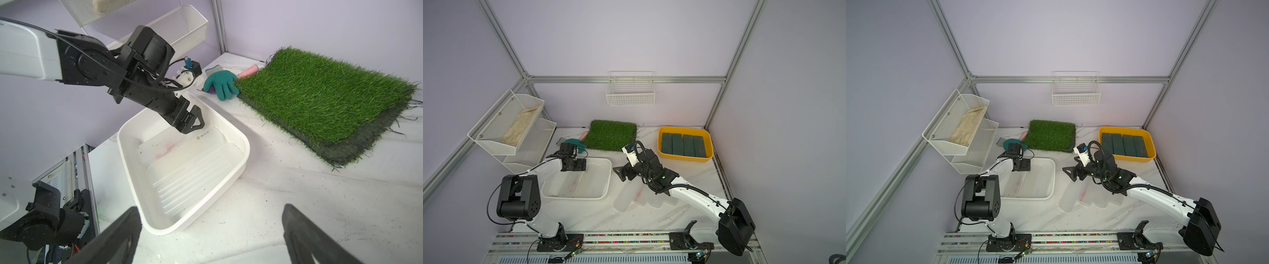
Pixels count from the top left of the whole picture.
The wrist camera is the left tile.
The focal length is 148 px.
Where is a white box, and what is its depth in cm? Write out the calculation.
Pixel: (248, 146)
Endpoints: (133, 196), (221, 116)
Apparent size = sqrt((221 - 133)^2 + (196 - 116)^2) = 119 px
Actual size ≈ 25.1 cm
Distance from the camera = focal length * actual size / apparent size = 148 * 25.1 / 119 = 31.2 cm
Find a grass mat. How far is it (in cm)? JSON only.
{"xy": [319, 99], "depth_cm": 38.0}
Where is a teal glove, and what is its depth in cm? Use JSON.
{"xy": [221, 84], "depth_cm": 53.0}
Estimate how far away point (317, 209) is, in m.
0.27
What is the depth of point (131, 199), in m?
0.38
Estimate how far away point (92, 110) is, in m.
0.54
